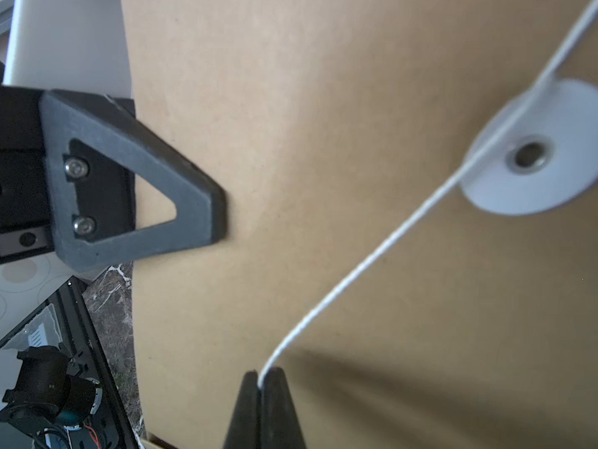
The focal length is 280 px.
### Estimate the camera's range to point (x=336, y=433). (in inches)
Somewhere near 4in.

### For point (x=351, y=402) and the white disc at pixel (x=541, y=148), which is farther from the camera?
Point (x=351, y=402) sits farther back.

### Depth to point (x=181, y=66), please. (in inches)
Around 3in.

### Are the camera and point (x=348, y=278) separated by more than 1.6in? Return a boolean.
true

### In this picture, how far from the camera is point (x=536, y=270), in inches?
Estimated at 3in.

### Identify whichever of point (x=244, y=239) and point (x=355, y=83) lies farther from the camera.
I think point (x=244, y=239).

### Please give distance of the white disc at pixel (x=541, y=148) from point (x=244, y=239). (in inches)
Roughly 3in.

